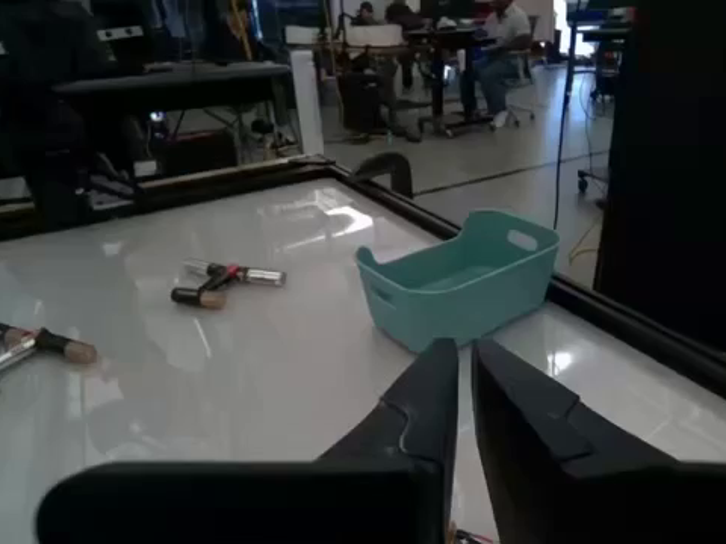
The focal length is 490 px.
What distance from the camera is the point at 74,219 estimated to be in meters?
0.667

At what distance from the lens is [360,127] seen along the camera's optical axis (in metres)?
4.946

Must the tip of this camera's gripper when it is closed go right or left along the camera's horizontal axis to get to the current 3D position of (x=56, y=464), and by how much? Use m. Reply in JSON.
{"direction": "left", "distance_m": 0.196}

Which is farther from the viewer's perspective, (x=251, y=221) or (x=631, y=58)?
(x=631, y=58)

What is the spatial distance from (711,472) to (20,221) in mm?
776

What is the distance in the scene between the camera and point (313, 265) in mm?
507

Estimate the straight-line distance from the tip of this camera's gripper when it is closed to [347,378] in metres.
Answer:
0.240

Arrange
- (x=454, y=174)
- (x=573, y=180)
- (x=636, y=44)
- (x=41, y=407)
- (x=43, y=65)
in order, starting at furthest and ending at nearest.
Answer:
(x=454, y=174), (x=573, y=180), (x=636, y=44), (x=43, y=65), (x=41, y=407)

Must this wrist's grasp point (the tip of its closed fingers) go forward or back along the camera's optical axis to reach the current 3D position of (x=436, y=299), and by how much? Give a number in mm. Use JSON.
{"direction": "forward", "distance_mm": 226}

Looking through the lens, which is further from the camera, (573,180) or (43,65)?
(573,180)

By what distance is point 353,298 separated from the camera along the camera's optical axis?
0.439 metres

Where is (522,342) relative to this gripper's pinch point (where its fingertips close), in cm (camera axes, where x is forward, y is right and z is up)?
(24.6, 9.7, -3.3)

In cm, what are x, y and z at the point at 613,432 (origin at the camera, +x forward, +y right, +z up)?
(6.1, 3.3, -2.1)

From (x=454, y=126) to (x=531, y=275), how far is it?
4.490 metres

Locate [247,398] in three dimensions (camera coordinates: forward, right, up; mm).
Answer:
(331, -75, -83)

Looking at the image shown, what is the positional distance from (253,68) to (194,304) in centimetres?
79.9

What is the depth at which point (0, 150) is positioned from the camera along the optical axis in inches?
23.90

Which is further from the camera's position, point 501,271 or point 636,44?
point 636,44

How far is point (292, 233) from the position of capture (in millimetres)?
588

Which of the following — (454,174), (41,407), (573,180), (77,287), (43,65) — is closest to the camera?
(41,407)

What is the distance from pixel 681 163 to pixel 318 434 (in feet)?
4.680

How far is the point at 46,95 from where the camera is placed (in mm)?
601

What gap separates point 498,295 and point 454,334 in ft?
0.152

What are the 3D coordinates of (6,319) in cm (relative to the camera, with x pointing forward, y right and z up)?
(45.9, -31.0, -4.2)

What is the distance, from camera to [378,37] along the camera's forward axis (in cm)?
475.4

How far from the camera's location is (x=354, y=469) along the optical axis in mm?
35

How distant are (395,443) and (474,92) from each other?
17.168 feet
